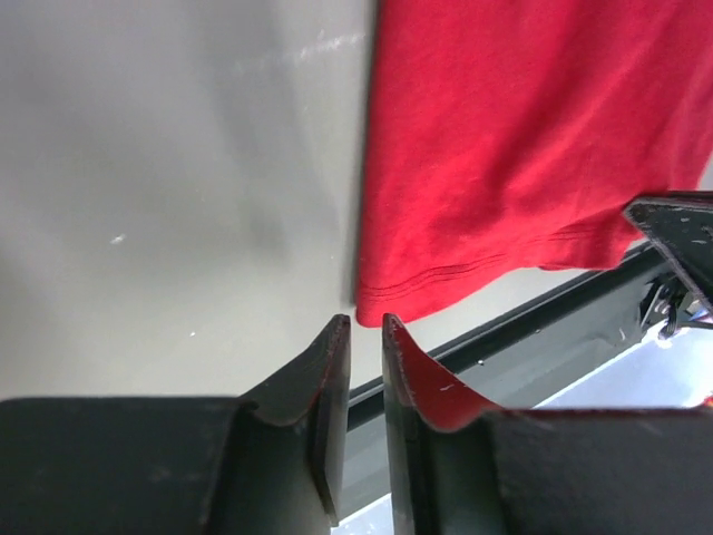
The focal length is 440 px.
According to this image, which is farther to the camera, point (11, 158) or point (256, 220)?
point (256, 220)

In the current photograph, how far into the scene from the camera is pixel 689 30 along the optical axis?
0.196m

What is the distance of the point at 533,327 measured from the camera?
321 millimetres

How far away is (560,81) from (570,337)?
0.781ft

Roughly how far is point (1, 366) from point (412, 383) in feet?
0.467

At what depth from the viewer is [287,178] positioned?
15.3 cm

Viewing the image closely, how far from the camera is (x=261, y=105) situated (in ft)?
0.438

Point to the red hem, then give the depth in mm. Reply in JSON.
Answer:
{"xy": [448, 280], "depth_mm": 213}

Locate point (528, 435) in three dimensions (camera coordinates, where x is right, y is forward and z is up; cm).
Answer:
(1.2, 3.2, -1.2)

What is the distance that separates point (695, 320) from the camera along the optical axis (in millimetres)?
418

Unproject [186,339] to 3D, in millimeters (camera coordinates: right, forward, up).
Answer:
(-71, 174, -29)

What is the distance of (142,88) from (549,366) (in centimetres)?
35.6

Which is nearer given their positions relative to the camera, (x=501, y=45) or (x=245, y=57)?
(x=245, y=57)

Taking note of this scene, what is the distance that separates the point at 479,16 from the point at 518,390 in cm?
30.4

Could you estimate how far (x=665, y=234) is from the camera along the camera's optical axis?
0.736 ft

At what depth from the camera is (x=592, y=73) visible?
175mm

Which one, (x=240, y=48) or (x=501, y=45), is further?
(x=501, y=45)

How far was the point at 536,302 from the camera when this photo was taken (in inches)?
12.33
